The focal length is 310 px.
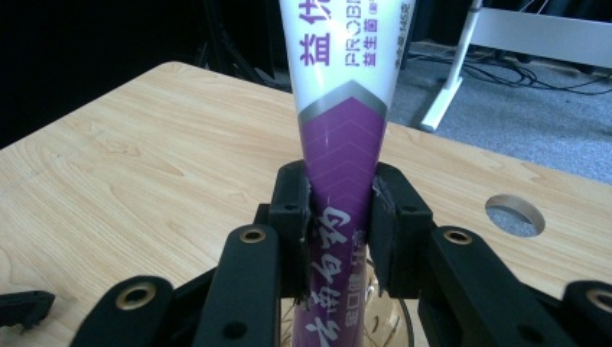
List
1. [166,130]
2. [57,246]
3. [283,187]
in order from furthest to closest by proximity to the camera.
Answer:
1. [166,130]
2. [57,246]
3. [283,187]

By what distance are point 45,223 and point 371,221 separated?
343 mm

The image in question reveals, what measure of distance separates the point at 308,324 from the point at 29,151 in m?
0.442

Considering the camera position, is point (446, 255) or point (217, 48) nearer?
point (446, 255)

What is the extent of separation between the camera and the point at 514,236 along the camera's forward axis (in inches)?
10.88

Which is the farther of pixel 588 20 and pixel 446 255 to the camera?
pixel 588 20

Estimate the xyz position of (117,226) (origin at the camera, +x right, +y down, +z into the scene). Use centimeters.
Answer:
(-17.8, 5.1, 29.6)

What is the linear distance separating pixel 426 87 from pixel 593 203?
55.71 inches

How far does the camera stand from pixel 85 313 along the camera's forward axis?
240 millimetres

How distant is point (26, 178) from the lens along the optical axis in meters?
0.343

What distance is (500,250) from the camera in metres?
0.267

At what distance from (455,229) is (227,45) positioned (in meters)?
1.503

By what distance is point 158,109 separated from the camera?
434 millimetres

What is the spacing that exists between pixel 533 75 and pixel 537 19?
50.0 cm

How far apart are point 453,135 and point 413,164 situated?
1107mm

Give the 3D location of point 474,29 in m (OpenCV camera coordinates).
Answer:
(0.734, -0.623, 1.355)

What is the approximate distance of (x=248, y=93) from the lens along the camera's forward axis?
457 millimetres

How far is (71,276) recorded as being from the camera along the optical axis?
26.1 cm

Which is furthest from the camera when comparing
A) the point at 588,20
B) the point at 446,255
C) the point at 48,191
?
the point at 588,20

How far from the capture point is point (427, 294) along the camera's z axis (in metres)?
0.074

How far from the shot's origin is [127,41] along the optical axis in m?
1.065

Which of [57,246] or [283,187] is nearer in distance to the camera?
[283,187]

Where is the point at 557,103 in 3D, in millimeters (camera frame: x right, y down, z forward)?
(1180, -325, 1454)
